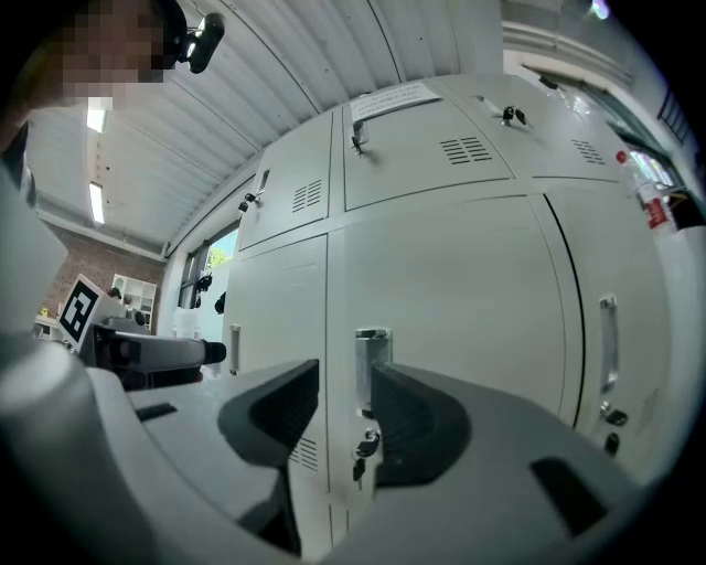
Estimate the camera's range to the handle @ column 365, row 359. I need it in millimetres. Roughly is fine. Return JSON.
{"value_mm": 186}
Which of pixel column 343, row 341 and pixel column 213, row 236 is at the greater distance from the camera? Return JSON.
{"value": "pixel column 213, row 236"}
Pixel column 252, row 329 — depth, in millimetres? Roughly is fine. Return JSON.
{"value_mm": 284}
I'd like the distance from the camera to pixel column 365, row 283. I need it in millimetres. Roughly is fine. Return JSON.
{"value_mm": 210}
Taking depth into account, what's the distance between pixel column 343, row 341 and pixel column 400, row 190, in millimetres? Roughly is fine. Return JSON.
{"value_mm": 225}
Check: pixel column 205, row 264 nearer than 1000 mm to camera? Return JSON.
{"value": false}
